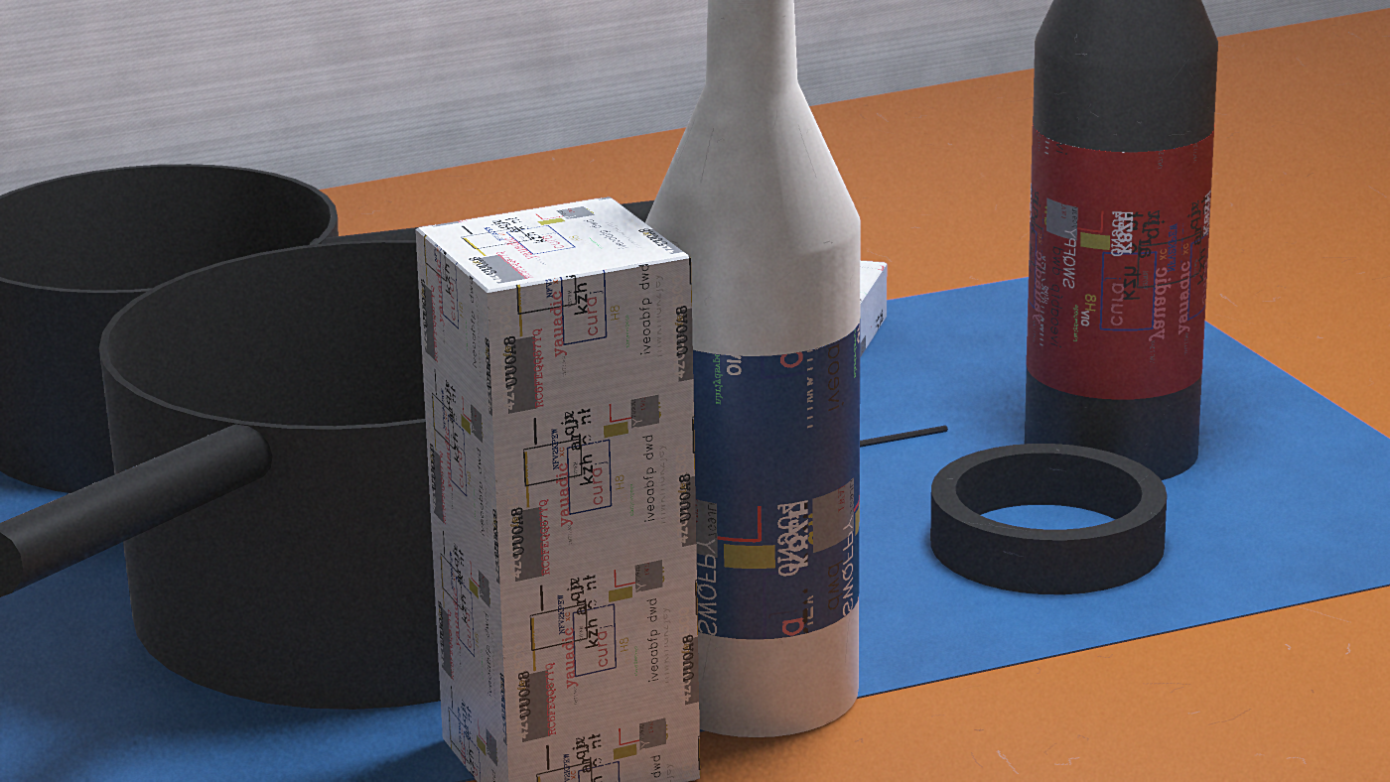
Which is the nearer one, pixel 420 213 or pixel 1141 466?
pixel 1141 466

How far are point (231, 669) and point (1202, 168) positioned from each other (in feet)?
1.482

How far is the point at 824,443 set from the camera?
111.5 cm

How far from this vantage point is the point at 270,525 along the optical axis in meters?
1.148

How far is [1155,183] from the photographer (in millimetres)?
1299

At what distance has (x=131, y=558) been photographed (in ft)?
3.983

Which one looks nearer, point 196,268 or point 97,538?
point 97,538

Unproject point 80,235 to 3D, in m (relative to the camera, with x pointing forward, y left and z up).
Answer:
(1.470, 0.286, 0.072)

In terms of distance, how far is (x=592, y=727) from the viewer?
1.095m

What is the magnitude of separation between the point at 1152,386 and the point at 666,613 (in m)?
0.327

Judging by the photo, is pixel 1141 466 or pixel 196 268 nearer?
pixel 1141 466

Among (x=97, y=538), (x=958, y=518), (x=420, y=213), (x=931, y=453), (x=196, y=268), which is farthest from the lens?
(x=420, y=213)

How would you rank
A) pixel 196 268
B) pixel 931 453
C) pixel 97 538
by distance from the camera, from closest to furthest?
pixel 97 538 → pixel 931 453 → pixel 196 268

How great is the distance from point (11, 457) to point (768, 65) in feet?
1.507

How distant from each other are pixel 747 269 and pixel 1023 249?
0.568 meters

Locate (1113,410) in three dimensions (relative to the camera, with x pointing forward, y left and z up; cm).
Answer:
(133.8, -17.8, -0.8)

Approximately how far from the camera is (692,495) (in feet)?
3.540

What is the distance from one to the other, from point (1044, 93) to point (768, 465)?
276 mm

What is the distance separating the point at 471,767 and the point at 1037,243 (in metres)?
0.366

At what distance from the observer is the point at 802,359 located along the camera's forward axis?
109.7 centimetres

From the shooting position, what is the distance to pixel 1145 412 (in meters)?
1.339

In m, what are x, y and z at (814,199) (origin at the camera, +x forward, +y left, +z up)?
(1.087, -0.041, 0.066)

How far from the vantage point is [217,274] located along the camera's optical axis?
4.226 feet
